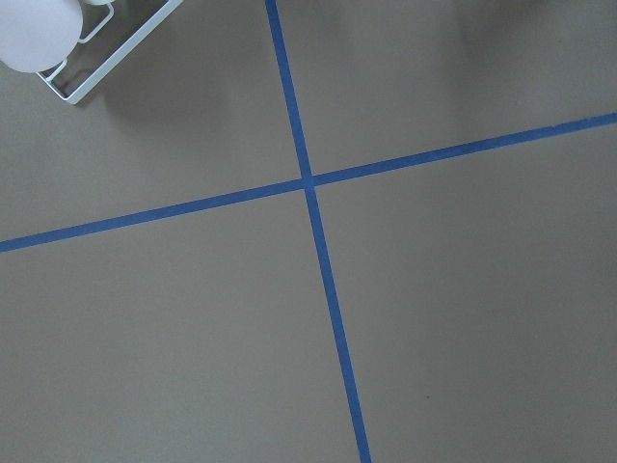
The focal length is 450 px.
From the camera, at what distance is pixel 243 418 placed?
0.418 m

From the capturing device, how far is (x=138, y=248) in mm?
424

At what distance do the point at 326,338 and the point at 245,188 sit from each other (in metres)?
0.159

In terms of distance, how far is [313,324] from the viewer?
418 millimetres

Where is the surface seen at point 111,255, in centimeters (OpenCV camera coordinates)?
(-18.7, 2.0, 42.4)

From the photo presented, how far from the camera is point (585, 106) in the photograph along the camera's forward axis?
0.416 meters

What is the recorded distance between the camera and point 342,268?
1.374ft

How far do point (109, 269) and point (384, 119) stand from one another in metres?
0.295

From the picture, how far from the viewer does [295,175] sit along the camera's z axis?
1.383ft

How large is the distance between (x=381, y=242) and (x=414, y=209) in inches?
1.70

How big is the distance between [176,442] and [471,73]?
0.442 metres

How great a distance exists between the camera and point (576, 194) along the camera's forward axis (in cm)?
41.5

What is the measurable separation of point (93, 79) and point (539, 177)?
426mm

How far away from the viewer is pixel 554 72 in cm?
41.7

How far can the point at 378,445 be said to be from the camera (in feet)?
1.362

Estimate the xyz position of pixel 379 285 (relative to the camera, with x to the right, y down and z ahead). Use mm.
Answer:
(66, 48, 418)

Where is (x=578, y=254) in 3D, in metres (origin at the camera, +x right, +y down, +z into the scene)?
(0.249, 0.018, 0.414)

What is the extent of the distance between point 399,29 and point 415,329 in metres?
0.281
